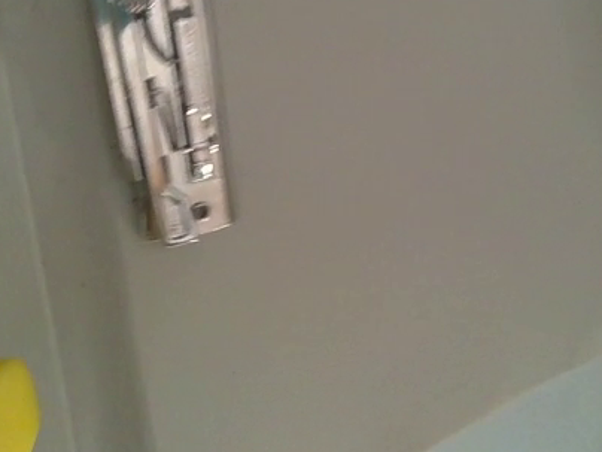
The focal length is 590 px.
Increasing the gripper's distance from the folder near <432, 108> requires a lateral move to the left.
Horizontally in the image, the folder near <432, 108> is, relative to the small metal clip near <158, 64>, to the right.
Gripper direction (vertical, image) to get away from the small metal clip near <158, 64>: down.
